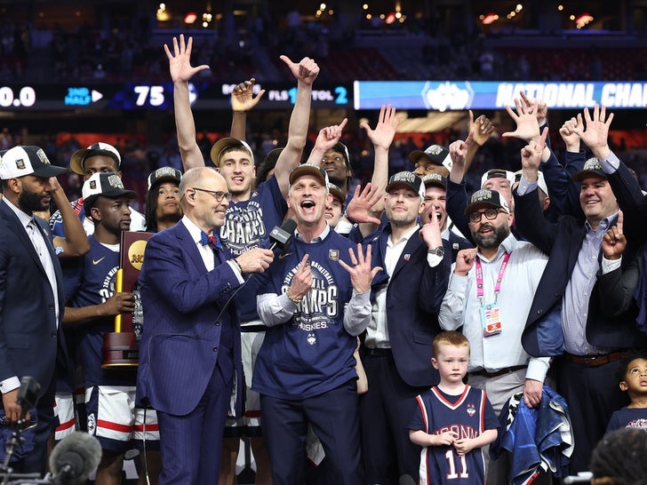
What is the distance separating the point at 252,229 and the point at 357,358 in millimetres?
983

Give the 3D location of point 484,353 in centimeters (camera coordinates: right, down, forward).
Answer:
(92, 64, 556)

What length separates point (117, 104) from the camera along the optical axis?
2098 centimetres

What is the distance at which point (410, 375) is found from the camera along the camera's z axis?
17.7 ft

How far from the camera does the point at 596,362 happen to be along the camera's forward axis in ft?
17.8

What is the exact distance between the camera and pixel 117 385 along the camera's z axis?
19.4ft

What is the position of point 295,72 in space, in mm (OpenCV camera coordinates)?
(-173, -1054, 6035)

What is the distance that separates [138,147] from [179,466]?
19.5 meters

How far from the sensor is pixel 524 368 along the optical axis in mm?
5594

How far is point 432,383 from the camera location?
542cm

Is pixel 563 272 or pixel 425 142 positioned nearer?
pixel 563 272

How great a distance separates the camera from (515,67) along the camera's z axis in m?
26.3

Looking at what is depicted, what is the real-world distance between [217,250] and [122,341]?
3.02 feet

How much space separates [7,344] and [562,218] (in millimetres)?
3187

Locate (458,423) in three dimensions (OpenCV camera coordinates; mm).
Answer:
(712, 957, 5156)

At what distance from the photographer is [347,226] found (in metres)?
6.63

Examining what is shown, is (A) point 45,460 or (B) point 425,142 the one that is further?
(B) point 425,142

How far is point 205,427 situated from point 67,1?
27.1 m

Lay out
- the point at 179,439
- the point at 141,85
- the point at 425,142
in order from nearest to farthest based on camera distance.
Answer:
the point at 179,439 < the point at 141,85 < the point at 425,142

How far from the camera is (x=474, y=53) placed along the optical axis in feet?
89.5

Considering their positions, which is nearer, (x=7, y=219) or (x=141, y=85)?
(x=7, y=219)

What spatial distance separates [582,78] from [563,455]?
1986 centimetres

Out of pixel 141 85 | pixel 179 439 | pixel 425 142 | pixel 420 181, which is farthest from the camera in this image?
pixel 425 142
